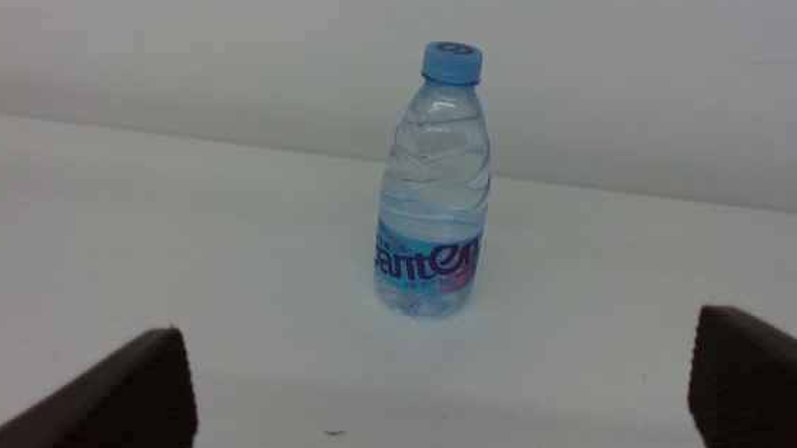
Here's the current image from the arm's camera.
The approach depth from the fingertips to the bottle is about 22.9 cm.
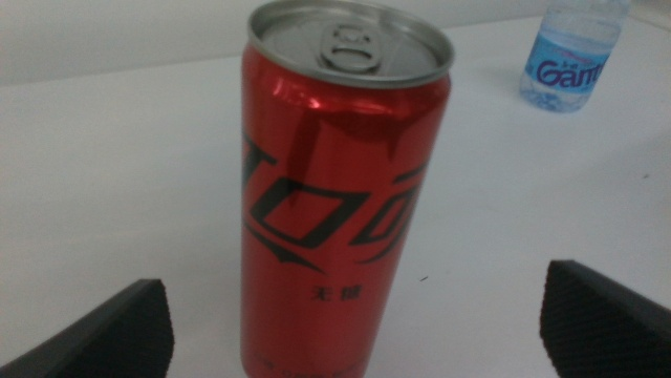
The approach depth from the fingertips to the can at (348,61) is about 2.2 cm.
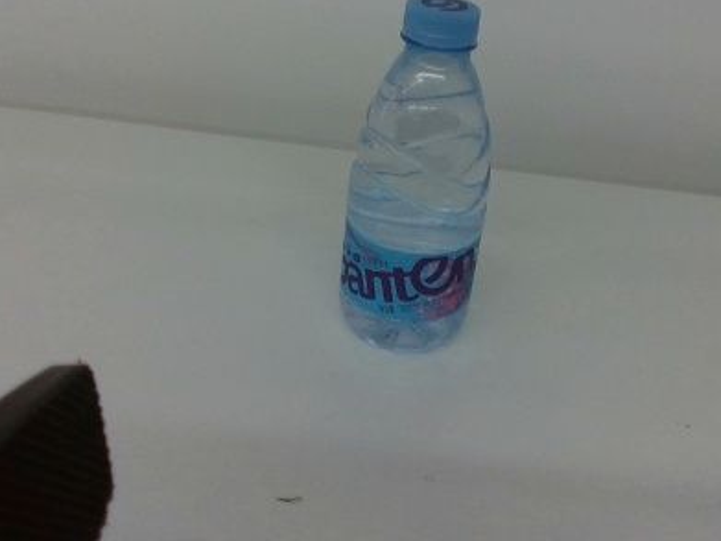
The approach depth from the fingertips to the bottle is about 22.9 cm.
